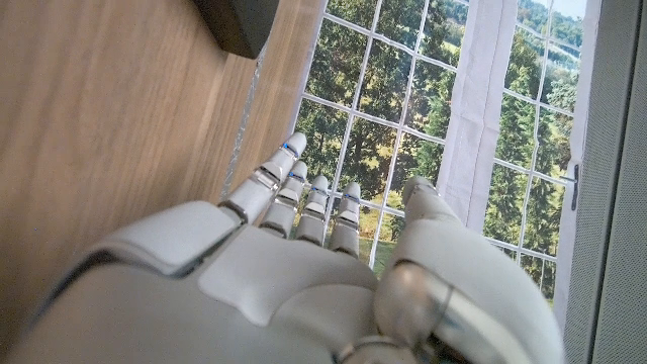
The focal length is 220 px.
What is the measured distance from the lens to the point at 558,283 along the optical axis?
589mm

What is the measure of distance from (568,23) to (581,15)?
5.7 centimetres

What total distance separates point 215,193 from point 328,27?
50.6cm

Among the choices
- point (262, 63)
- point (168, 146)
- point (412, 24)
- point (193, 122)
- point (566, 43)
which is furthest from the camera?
point (566, 43)

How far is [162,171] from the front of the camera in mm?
158

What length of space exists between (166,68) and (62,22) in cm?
5.5

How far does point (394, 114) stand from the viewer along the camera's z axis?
1.870 ft

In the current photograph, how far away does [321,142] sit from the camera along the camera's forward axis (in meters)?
0.544

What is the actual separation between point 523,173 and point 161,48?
30.78 inches

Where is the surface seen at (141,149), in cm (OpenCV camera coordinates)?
(-11.2, -2.3, 13.5)

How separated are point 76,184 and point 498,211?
0.741 meters

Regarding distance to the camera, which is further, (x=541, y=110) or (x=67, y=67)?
(x=541, y=110)

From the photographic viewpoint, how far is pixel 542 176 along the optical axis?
0.610m

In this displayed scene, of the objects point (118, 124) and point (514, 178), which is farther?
point (514, 178)

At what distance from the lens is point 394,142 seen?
1.853 ft

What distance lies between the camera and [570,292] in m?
0.591

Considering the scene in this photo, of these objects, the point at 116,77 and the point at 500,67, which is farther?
the point at 500,67

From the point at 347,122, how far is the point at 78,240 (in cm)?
50.7

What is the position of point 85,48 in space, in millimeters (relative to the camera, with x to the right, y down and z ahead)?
(-102, -55, 94)

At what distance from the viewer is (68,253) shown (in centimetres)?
10.8

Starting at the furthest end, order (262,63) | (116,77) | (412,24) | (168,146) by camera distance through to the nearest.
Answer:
(412,24)
(262,63)
(168,146)
(116,77)

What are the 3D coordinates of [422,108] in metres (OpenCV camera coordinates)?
(0.244, -0.194, 0.580)

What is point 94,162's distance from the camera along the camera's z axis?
0.110 m
